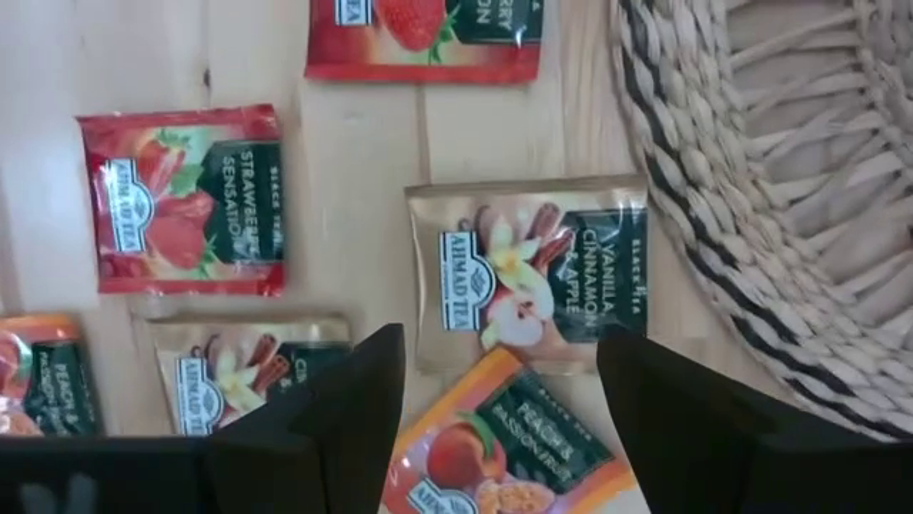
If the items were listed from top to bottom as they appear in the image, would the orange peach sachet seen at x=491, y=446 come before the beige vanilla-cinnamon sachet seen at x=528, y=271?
No
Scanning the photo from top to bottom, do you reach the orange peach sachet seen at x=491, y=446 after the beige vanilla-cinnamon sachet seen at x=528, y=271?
Yes
